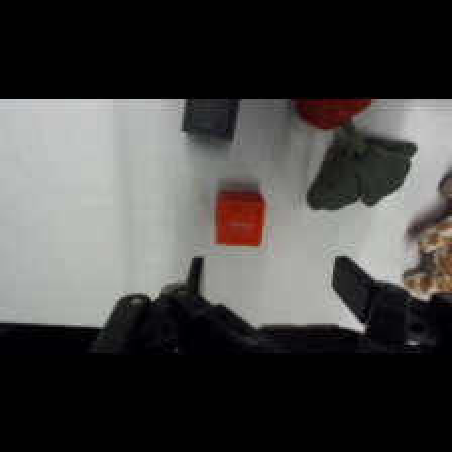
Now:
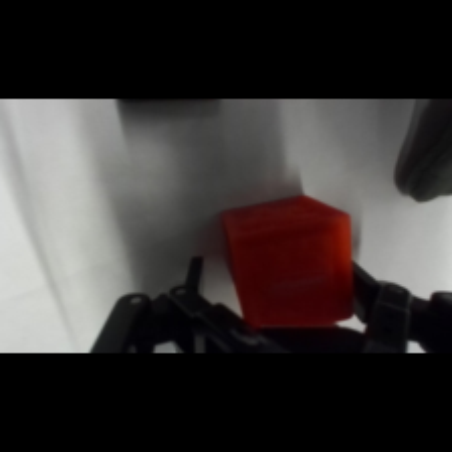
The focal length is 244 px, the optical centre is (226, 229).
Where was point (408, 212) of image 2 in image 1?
[308, 213]
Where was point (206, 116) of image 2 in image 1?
[225, 147]
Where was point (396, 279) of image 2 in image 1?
[297, 245]
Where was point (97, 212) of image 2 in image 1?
[167, 176]
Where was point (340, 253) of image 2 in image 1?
[260, 217]
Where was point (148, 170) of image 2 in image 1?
[194, 163]
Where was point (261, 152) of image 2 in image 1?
[245, 168]
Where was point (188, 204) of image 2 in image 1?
[207, 182]
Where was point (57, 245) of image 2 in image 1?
[145, 185]
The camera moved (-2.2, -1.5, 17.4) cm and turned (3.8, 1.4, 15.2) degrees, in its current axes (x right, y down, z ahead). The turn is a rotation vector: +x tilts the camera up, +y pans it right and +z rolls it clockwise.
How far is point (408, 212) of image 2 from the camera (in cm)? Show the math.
In image 1: (308, 213)
Lens distortion: small
Corrected for the turn = (308, 213) rotated by (-3.8, -1.4, -15.2) degrees = (296, 209)
Disparity in x = 296 - 408 = -112 px
Pixels from centre = 296 - 226 = 70 px
Depth = (focal length × move right - pixels from centre × move ahead) / disparity = (244 × (-2.2) - 70 × 17.4) / (-112) = (-536.8 - 1218) / (-112) = -1754.8 / (-112) = 15.7 cm
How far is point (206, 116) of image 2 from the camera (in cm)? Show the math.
In image 1: (225, 147)
Lens distortion: small
Corrected for the turn = (225, 147) rotated by (-3.8, -1.4, -15.2) degrees = (200, 168)
Disparity in y = 168 - 116 = 52 px
Pixels from centre = 168 - 229 = -61 px
Depth = (focal length × move down - pixels from centre × move ahead) / disparity = (244 × (-1.5) - (-61) × 17.4) / 52 = (-366 - (-1061.4)) / 52 = 695.4 / 52 = 13.4 cm
